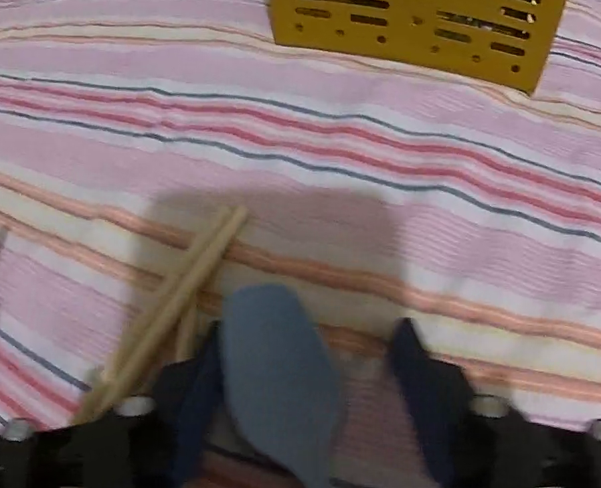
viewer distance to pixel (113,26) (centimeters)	23
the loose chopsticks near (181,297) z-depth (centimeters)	13
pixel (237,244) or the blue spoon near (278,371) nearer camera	blue spoon near (278,371)
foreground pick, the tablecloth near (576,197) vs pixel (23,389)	pixel (23,389)
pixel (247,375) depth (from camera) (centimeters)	11
